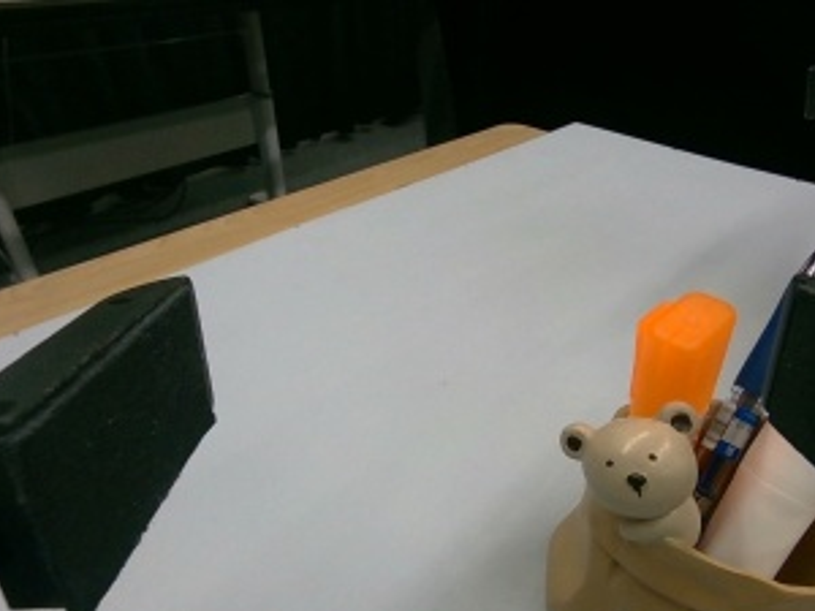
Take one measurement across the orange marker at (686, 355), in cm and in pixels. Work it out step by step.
Actual span ≈ 2.3 cm
Edges: (637, 350), (721, 359)
Span in pixels = √((721 − 637)² + (359 − 350)²) = 84 px
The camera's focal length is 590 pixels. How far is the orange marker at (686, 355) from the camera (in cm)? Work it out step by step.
Distance from the camera = focal length × actual span ÷ span in pixels = 590 × 2.3 ÷ 84 = 16.2 cm
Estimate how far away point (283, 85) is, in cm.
226.6
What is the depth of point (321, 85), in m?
2.382
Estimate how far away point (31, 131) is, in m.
1.664
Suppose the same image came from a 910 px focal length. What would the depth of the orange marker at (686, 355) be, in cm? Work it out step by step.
Distance from the camera = focal length × actual span ÷ span in pixels = 910 × 2.3 ÷ 84 = 24.9 cm
